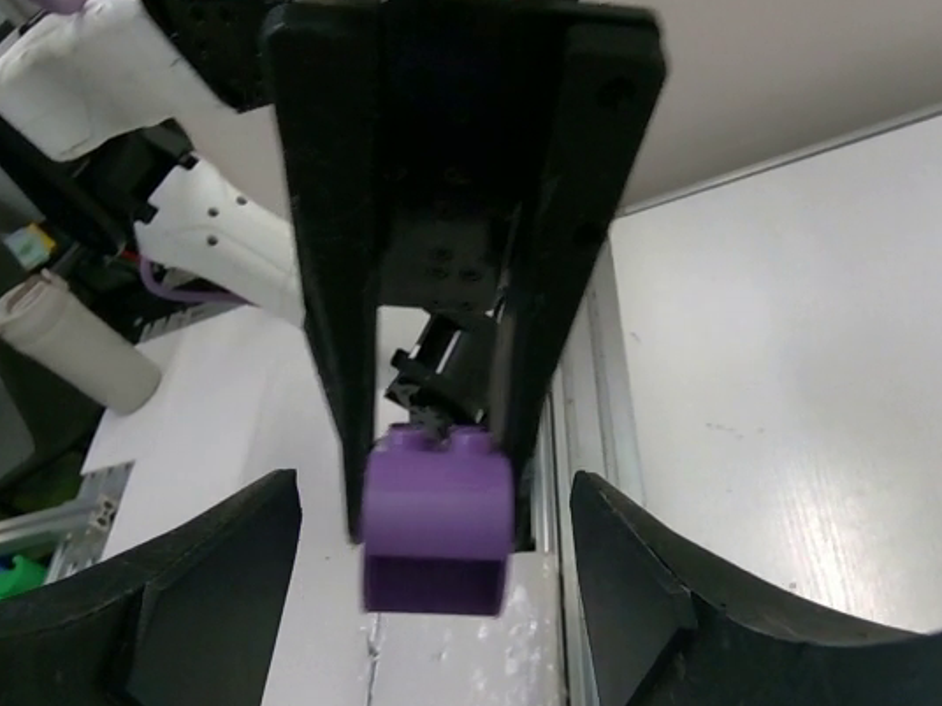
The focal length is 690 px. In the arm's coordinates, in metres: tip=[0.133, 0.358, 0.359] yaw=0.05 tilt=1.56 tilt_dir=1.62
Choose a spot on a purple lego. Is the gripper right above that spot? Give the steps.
Purple lego: pixel (438, 499)
Spot straight below the gripper: (434, 486)
Gap right in the image ≈ 0.000 m
Gap up in the image ≈ -0.002 m
Image right, in the arm's axes = (cos(yaw), sin(yaw)) = (cos(0.05), sin(0.05)) = (0.999, 0.050)
Image up, in the arm's axes = (-sin(yaw), cos(yaw)) = (-0.050, 0.999)
Move = gap right * image right + gap up * image up = 0.000 * (0.999, 0.050) + (-0.002) * (-0.050, 0.999) = (0.000, -0.002) m
Target = tip + move = (0.133, 0.358) + (0.000, -0.002) = (0.133, 0.356) m
Distance to move = sqrt(0.000^2 + (-0.002)^2) = 0.002 m
Lined up (within 0.02 m)? 0.002 < 0.02, so yes
